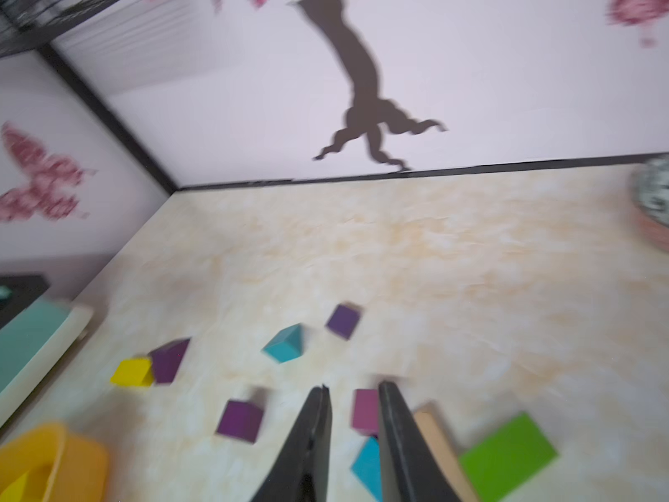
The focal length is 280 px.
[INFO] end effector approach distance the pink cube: 4in
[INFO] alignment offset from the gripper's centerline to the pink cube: right 0in, down 6in
